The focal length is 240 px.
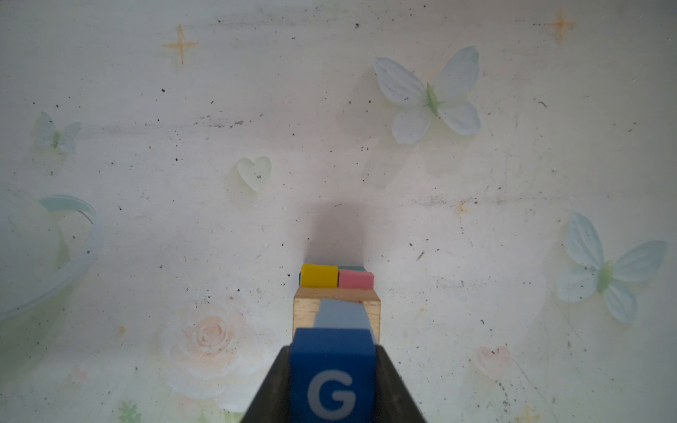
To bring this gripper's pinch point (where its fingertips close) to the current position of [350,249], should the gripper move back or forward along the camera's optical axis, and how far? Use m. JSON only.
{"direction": "forward", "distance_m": 0.142}

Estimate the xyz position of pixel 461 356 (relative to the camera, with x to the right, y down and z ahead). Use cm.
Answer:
(13.0, 12.5, 23.9)

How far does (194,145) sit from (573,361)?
0.431 metres

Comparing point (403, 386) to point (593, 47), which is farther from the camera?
point (593, 47)

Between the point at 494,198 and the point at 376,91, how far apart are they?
154 mm

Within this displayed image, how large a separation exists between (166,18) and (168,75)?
0.169ft

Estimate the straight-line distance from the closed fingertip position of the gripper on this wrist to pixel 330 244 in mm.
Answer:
145

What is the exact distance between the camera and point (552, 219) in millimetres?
238

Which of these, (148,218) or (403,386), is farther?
(148,218)

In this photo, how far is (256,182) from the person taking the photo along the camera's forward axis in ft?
0.769

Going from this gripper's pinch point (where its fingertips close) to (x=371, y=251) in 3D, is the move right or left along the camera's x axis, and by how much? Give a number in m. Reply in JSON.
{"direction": "right", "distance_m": 0.040}

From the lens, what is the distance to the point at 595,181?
0.781ft

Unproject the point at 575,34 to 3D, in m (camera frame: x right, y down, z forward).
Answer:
(0.241, -0.176, 0.236)

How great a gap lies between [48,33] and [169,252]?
0.231 m

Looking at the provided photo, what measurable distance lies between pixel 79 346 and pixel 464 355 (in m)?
0.384

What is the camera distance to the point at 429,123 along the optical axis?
23.6 centimetres

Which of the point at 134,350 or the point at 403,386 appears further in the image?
the point at 134,350

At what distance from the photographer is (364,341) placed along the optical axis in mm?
88

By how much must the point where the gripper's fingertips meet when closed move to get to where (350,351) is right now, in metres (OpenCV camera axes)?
(0.008, -0.008, -0.011)

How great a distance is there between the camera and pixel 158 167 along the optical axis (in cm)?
23.3

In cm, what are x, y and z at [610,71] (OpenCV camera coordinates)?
(27.6, -14.2, 23.7)

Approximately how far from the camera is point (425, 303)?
0.238m

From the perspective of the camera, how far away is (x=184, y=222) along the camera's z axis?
0.769 ft

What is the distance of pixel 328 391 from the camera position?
8.2cm

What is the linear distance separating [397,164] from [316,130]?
86mm
